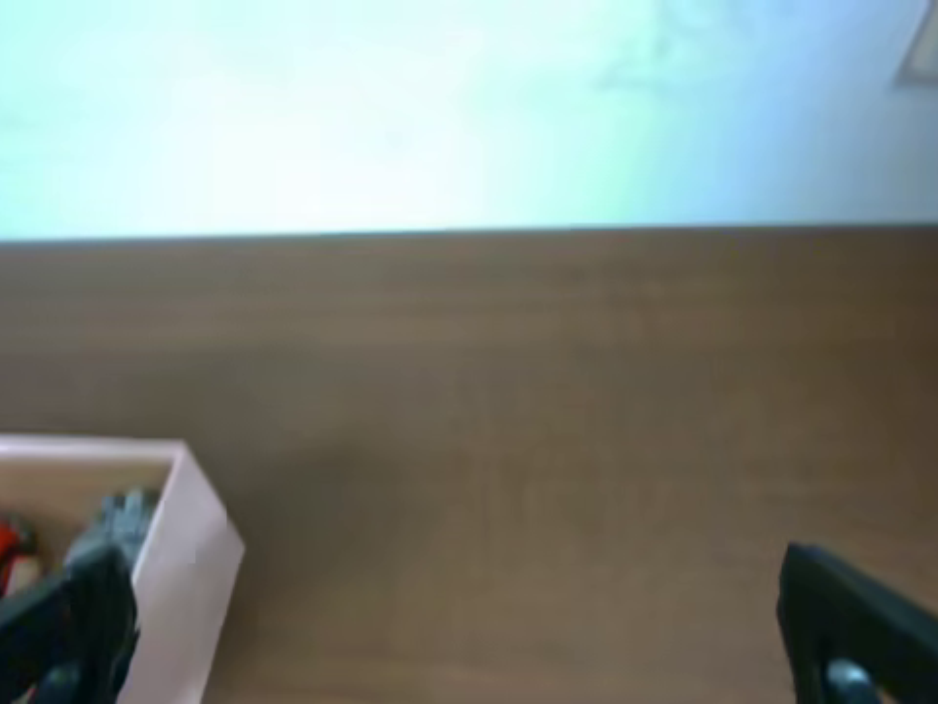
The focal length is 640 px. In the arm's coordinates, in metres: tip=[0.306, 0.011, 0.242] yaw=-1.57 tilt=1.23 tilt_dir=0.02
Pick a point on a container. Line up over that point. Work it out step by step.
Container: pixel (194, 558)
Where the gripper would land: below the picture
Gap right in the picture ≈ -0.132 m
Gap up in the picture ≈ 0.110 m
Picture right, in the arm's axes = (cos(yaw), sin(yaw)) = (cos(-1.57), sin(-1.57)) = (0.001, -1.000)
Picture up, in the arm's axes = (-sin(yaw), cos(yaw)) = (1.000, 0.001)
Move = gap right × picture right + gap up × picture up = -0.132 × (0.001, -1.000) + 0.110 × (1.000, 0.001) = (0.110, 0.132) m
Target = tip + move = (0.306, 0.011) + (0.110, 0.132) = (0.416, 0.143) m
Length of the move = √(0.110² + 0.132²) = 0.172 m
Lined up to begin with (within 0.02 m)? 0.172 ≥ 0.02, so no
